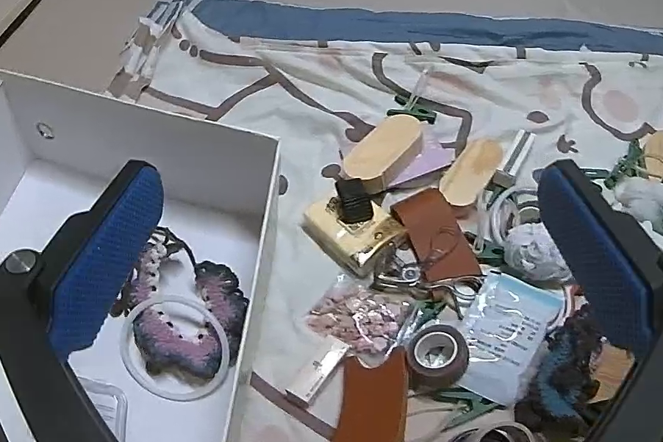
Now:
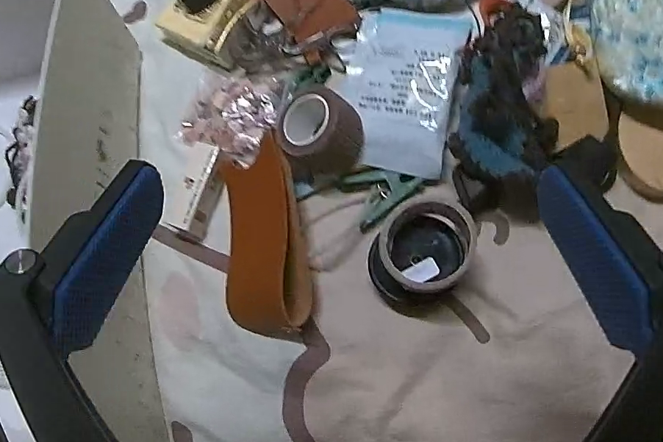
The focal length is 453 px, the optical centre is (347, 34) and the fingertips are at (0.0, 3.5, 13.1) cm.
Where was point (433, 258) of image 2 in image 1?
out of view
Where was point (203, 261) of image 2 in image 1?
[307, 424]
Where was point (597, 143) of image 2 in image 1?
[620, 403]
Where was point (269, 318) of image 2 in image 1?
out of view
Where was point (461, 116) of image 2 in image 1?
[542, 371]
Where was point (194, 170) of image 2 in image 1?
[321, 356]
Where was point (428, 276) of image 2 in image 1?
out of view
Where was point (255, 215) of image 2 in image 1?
[370, 407]
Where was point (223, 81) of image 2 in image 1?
[359, 290]
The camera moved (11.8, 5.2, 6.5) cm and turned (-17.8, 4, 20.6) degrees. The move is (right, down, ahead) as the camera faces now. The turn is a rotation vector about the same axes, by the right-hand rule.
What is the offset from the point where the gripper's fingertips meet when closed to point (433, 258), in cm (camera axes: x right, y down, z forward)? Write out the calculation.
Same point in image 1: out of view, so can't triangulate
Depth ≈ 20.0 cm
Right of the camera ≈ 4.3 cm
Down from the camera ≈ 11.0 cm
Offset = (right, down, depth) − fingertips = (4.3, 11.0, 20.0) − (0.0, 3.5, 13.1) = (4.3, 7.5, 6.9) cm
Between the fingers? no
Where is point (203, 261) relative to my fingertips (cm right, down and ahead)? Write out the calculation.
Same point in image 1: (307, 424)
Lens distortion: too large to triangulate
Depth ≈ 22.8 cm
Right of the camera ≈ -8.2 cm
Down from the camera ≈ 13.1 cm
Offset = (right, down, depth) − fingertips = (-8.2, 13.1, 22.8) − (0.0, 3.5, 13.1) = (-8.2, 9.6, 9.7) cm
Between the fingers? no
